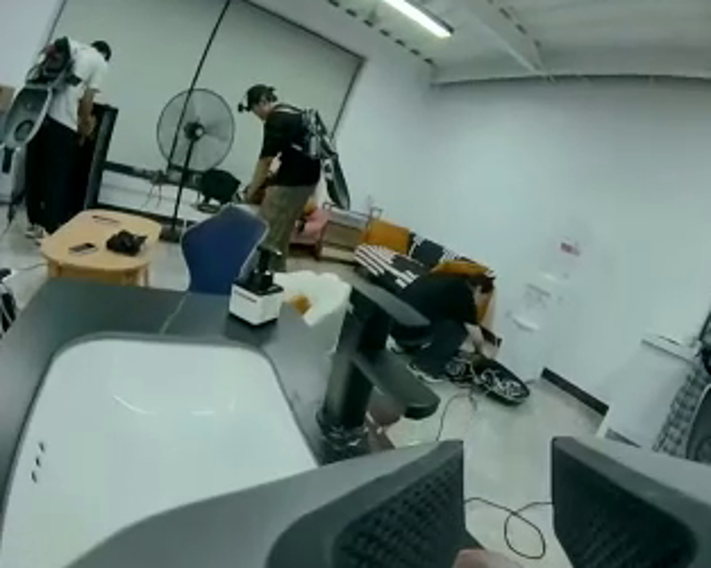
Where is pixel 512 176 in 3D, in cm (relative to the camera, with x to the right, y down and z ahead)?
(148.9, -110.7, 308.8)

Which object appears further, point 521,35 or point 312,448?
point 521,35

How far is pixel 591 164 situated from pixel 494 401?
2147 mm

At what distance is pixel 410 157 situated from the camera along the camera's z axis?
4.661 meters

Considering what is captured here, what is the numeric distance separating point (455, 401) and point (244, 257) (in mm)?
1454

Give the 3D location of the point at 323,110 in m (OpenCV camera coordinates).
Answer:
(-0.518, -2.192, 4.373)

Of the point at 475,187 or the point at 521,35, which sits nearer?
the point at 521,35

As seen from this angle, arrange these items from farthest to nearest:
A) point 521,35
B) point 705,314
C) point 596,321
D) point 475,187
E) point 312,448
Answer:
point 475,187
point 521,35
point 596,321
point 705,314
point 312,448

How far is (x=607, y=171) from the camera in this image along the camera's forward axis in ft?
7.213

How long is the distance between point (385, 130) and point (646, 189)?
3505 mm

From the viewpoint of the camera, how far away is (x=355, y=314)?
39.8cm

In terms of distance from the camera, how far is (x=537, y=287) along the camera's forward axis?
232.2 cm

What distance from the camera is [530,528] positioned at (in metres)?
1.137

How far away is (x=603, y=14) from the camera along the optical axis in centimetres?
171.6

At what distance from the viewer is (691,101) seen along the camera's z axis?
1569 mm

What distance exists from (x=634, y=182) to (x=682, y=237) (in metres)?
0.610

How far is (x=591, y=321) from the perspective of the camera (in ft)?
7.341
